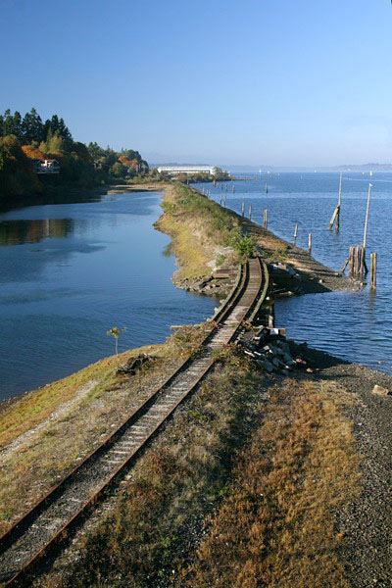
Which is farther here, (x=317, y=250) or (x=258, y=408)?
(x=317, y=250)

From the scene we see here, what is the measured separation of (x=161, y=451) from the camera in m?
15.4

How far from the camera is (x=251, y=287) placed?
3547 cm

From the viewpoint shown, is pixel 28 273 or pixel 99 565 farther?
pixel 28 273

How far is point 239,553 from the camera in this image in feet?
40.5

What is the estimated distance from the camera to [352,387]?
22.5m

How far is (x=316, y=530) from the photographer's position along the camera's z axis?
529 inches

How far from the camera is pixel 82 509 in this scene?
12.7 meters

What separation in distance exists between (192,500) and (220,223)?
49.6 meters

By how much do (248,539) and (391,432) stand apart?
25.8 feet

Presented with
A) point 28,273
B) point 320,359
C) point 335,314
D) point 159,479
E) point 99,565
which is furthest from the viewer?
point 28,273

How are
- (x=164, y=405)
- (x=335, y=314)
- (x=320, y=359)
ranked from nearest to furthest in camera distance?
(x=164, y=405) < (x=320, y=359) < (x=335, y=314)

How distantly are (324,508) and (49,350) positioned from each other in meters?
19.0

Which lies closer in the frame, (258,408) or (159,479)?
(159,479)

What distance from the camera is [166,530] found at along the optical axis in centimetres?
1281

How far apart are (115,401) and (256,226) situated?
62.3 metres

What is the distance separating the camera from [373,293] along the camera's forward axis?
43.2 m

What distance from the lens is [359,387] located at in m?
22.5

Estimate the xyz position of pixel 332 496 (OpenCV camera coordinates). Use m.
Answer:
(3.74, 5.54, 14.80)

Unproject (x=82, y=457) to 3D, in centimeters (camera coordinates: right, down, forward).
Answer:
(-320, 461, 1529)

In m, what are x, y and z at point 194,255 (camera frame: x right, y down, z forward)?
(-0.15, -4.01, 56.03)

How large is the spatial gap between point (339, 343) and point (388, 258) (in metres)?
31.9

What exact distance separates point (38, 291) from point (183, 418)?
28.5 metres
